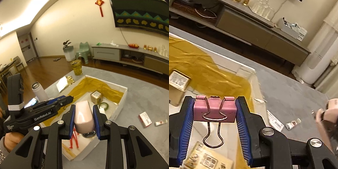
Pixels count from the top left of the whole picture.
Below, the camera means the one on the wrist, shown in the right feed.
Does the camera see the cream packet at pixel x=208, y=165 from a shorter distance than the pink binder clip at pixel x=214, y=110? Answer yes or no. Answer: no
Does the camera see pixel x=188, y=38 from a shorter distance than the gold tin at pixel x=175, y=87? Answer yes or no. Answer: no
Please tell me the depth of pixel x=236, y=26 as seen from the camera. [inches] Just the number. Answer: 58.2
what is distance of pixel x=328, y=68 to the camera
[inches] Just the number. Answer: 81.9
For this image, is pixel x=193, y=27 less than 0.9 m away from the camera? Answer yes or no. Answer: no
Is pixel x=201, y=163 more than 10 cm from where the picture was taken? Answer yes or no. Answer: yes
